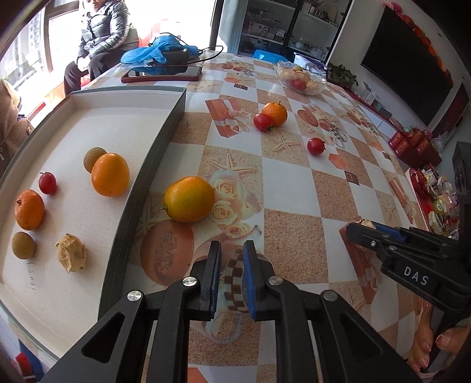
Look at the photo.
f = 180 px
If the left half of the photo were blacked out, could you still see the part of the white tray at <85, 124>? No.
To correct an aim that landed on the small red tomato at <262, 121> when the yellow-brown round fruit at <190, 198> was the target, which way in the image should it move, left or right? Left.
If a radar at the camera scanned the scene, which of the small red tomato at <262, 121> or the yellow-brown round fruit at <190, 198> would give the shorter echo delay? The yellow-brown round fruit.
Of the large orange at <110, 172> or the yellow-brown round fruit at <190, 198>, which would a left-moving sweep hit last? The large orange.
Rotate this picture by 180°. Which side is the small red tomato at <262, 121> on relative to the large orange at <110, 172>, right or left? Left.
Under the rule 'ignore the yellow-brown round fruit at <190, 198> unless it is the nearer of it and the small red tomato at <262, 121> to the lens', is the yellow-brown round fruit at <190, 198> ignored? No.
